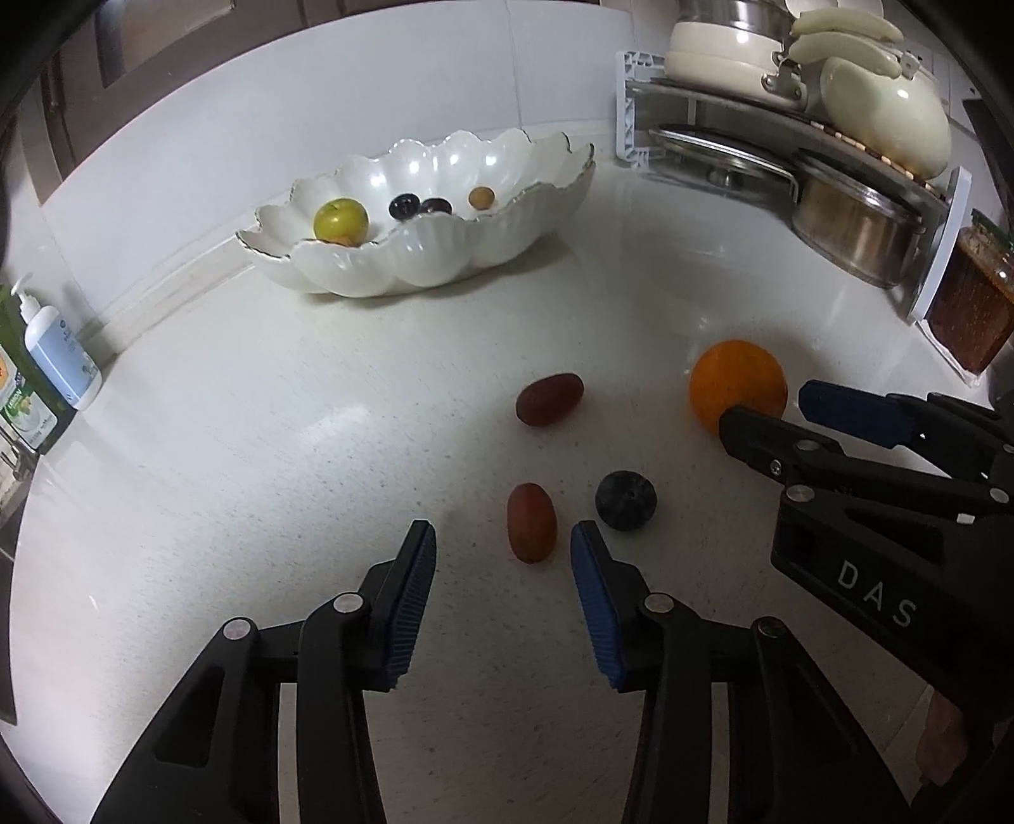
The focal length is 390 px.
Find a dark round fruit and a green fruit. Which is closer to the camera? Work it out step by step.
Dark round fruit: at (626, 499), depth: about 13.1 cm
Green fruit: at (341, 219), depth: about 26.1 cm
Comparison: 13.1 < 26.1
Answer: dark round fruit
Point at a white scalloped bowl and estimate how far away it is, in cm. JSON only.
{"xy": [444, 254], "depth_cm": 19.2}
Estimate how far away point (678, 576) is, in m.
0.12
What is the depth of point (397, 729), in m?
0.10
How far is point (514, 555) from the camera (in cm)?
13.5
